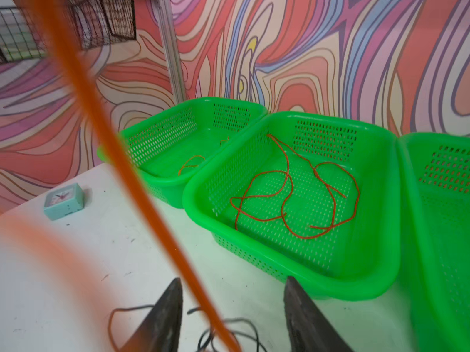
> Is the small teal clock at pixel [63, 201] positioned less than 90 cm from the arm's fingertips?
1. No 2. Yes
2.
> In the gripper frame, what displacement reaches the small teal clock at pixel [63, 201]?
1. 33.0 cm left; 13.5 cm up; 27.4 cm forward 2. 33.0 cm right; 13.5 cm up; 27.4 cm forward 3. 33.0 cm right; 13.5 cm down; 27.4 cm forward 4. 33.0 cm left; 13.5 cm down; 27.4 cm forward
4.
